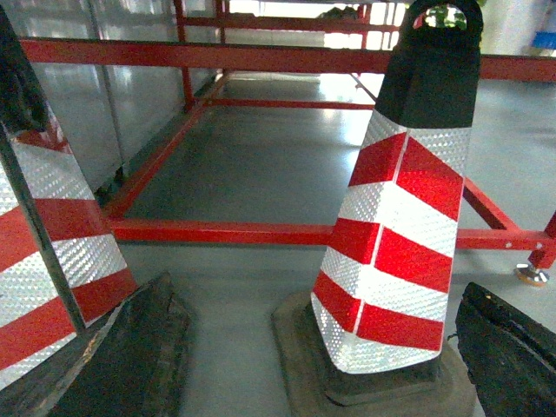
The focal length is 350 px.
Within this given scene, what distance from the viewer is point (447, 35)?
41.3cm

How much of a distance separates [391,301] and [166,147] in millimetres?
1082

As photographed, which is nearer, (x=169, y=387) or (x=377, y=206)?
(x=377, y=206)

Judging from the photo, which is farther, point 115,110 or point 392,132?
point 115,110

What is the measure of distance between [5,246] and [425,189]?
1.717 feet

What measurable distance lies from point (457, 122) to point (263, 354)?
22.13 inches

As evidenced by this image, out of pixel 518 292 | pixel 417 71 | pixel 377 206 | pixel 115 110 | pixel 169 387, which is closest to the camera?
pixel 417 71

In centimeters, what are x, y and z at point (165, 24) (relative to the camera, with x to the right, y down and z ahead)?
(-57.4, -91.6, 166.2)

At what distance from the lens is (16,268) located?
16.51 inches

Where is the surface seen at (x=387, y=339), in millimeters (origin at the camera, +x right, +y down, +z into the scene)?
(165, 201, 574)

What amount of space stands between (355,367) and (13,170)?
0.55 m

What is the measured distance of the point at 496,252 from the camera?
1.06 m

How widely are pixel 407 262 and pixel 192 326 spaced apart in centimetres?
50.3

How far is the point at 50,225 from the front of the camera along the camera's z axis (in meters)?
0.43

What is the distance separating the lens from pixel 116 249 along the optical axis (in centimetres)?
57.0

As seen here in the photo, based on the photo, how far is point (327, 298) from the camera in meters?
0.65

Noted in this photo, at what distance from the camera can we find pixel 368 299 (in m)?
0.54

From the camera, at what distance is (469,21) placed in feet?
1.35

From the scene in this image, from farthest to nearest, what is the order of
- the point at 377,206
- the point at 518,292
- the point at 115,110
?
the point at 115,110 → the point at 518,292 → the point at 377,206

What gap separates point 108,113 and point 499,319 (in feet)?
4.24

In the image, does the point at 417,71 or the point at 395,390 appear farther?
the point at 395,390

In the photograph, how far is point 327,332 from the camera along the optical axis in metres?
0.64

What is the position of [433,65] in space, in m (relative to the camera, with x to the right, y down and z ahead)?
(0.174, -0.180, 0.415)
